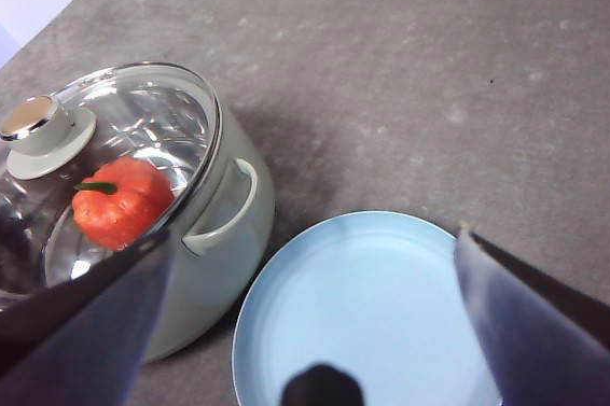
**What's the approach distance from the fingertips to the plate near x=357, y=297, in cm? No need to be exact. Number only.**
20

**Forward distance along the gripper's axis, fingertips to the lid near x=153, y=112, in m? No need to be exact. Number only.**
0.34

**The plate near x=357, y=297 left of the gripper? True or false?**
false

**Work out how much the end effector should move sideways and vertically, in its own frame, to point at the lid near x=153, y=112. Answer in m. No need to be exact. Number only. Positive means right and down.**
-0.16, 0.07

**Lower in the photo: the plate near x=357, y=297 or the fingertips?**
the plate near x=357, y=297

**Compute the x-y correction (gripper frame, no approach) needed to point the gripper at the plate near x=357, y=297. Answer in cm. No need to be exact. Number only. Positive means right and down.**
3, 18

